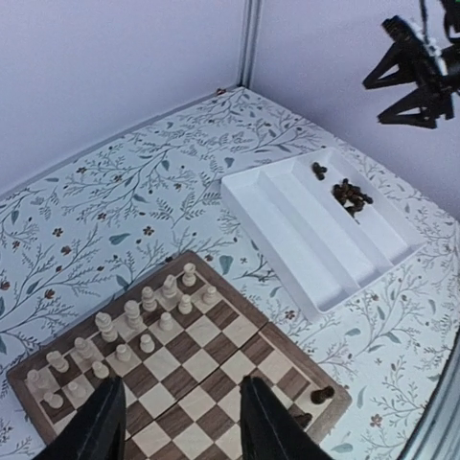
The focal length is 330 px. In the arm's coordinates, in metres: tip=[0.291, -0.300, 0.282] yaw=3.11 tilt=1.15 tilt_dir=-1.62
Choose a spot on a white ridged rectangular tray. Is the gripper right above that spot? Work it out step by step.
White ridged rectangular tray: at (325, 254)
Spot straight below the gripper: (173, 437)
Gap right in the image ≈ 0.218 m
Gap up in the image ≈ 0.234 m
Image right, in the arm's axes = (cos(yaw), sin(yaw)) = (cos(3.11), sin(3.11)) = (-1.000, 0.032)
Image up, in the arm's axes = (-sin(yaw), cos(yaw)) = (-0.032, -1.000)
Move = gap right × image right + gap up × image up = 0.218 × (-1.000, 0.032) + 0.234 × (-0.032, -1.000) = (-0.225, -0.227) m
Goal = tip + move = (0.291, -0.300) + (-0.225, -0.227) = (0.066, -0.527) m
Distance to move = √((-0.225)² + (-0.227)²) = 0.320 m
Lined up (within 0.02 m)? 0.320 ≥ 0.02, so no
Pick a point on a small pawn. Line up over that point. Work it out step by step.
Small pawn: at (185, 307)
Spot straight below the gripper: (173, 437)
Gap right in the image ≈ 0.012 m
Gap up in the image ≈ 0.148 m
Image right, in the arm's axes = (cos(yaw), sin(yaw)) = (cos(3.11), sin(3.11)) = (-1.000, 0.032)
Image up, in the arm's axes = (-sin(yaw), cos(yaw)) = (-0.032, -1.000)
Move = gap right × image right + gap up × image up = 0.012 × (-1.000, 0.032) + 0.148 × (-0.032, -1.000) = (-0.017, -0.148) m
Goal = tip + move = (0.291, -0.300) + (-0.017, -0.148) = (0.274, -0.448) m
Distance to move = √((-0.017)² + (-0.148)²) = 0.149 m
Lined up before the move (within 0.02 m)? 0.149 ≥ 0.02, so no
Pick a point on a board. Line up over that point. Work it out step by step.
Board: at (180, 387)
Spot straight below the gripper: (173, 437)
Gap right in the image ≈ 0.007 m
Gap up in the image ≈ 0.055 m
Image right, in the arm's axes = (cos(yaw), sin(yaw)) = (cos(3.11), sin(3.11)) = (-1.000, 0.032)
Image up, in the arm's axes = (-sin(yaw), cos(yaw)) = (-0.032, -1.000)
Move = gap right × image right + gap up × image up = 0.007 × (-1.000, 0.032) + 0.055 × (-0.032, -1.000) = (-0.009, -0.055) m
Goal = tip + move = (0.291, -0.300) + (-0.009, -0.055) = (0.282, -0.355) m
Distance to move = √((-0.009)² + (-0.055)²) = 0.056 m
Lined up before the move (within 0.02 m)? 0.056 ≥ 0.02, so no
